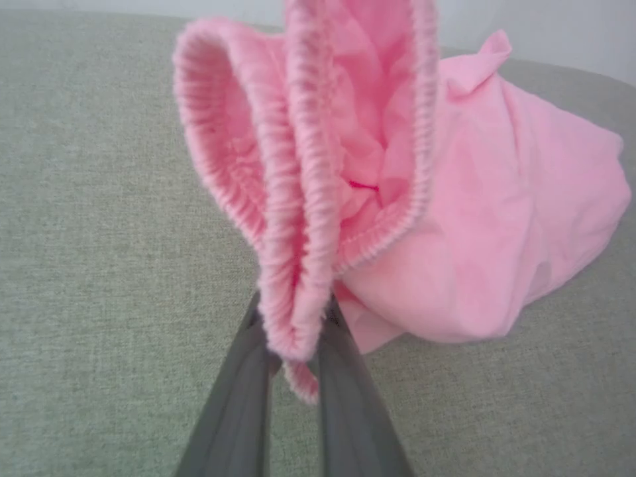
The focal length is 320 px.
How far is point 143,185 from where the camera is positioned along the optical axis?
162 millimetres

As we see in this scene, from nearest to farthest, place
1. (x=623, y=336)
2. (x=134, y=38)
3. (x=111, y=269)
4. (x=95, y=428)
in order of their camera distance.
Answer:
(x=95, y=428) < (x=111, y=269) < (x=623, y=336) < (x=134, y=38)

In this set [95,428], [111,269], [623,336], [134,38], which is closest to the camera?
[95,428]

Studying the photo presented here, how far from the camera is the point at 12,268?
127mm

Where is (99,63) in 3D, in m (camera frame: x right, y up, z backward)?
(-0.151, 0.121, -0.218)

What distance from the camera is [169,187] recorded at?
164 mm

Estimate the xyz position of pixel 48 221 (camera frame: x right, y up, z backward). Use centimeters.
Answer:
(-12.3, 0.8, -14.1)

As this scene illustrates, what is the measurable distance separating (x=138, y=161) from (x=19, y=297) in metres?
0.085

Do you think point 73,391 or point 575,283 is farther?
point 575,283

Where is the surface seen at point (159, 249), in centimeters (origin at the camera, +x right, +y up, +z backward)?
(-7.3, -0.5, -14.5)

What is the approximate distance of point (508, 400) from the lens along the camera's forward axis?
0.147 meters

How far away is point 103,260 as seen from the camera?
0.136 meters

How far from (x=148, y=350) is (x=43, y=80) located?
0.195 metres

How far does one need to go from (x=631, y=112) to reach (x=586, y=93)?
59mm

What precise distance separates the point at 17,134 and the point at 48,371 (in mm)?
135

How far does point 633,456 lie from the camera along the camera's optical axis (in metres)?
0.147

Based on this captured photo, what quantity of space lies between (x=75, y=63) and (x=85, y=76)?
2.1 centimetres

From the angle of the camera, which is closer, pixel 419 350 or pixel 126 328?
pixel 126 328

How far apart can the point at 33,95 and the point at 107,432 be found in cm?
20.0

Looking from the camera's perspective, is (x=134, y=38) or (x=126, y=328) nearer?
(x=126, y=328)

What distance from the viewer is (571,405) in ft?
0.500

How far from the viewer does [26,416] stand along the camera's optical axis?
0.339ft

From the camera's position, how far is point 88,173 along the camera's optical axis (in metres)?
0.160
